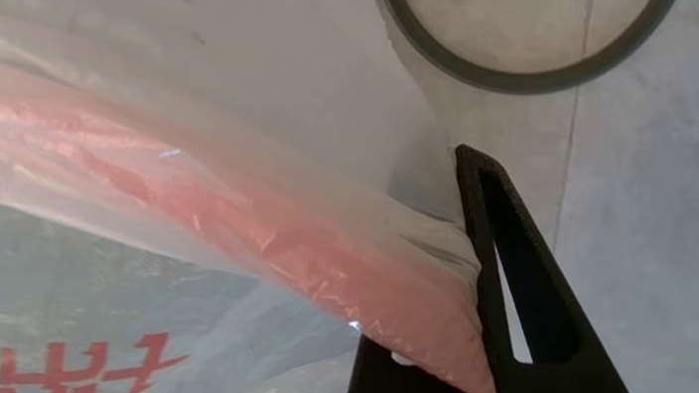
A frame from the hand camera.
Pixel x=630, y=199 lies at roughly 61.5cm from the camera.
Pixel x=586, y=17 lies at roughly 53.8cm from the camera.
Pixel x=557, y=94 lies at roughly 57.7cm from the camera.
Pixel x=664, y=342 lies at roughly 69.6cm from the camera.
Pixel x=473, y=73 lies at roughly 58.2cm from the camera.
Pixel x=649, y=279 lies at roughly 65.7cm from the camera.
